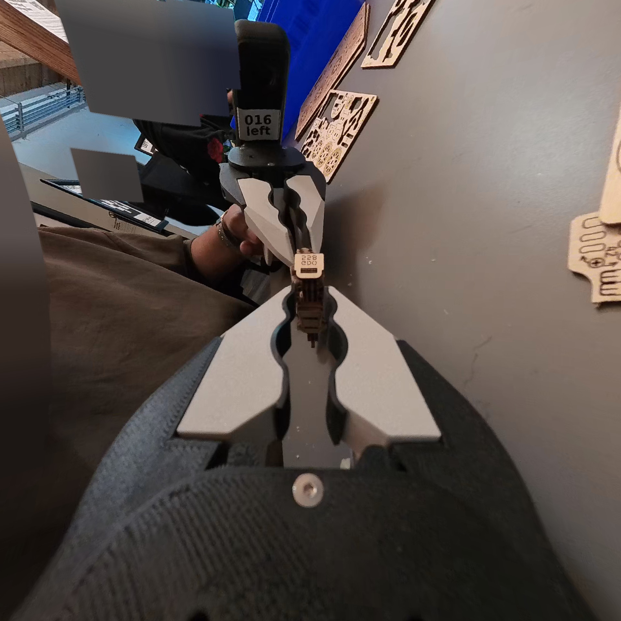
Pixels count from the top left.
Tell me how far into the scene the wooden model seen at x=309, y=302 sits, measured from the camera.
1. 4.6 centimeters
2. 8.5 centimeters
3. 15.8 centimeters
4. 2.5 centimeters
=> 3
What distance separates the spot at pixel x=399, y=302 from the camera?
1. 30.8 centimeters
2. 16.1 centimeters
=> 2
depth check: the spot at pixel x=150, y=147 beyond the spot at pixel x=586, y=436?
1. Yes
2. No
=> 1
